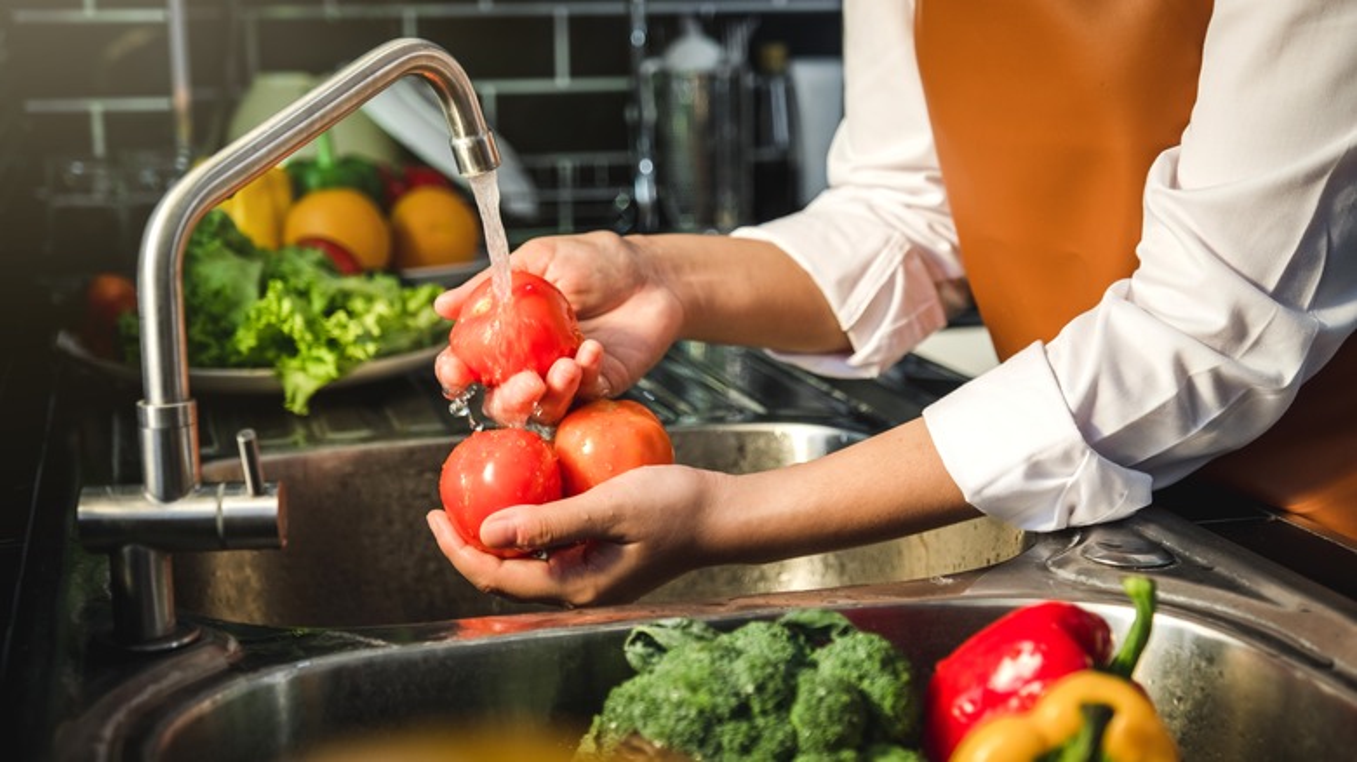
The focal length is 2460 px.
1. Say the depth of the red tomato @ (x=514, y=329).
1.41 m
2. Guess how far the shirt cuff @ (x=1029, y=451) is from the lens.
1.31 m
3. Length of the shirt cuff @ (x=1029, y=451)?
0.12 m
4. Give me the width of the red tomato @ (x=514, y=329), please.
0.07 m
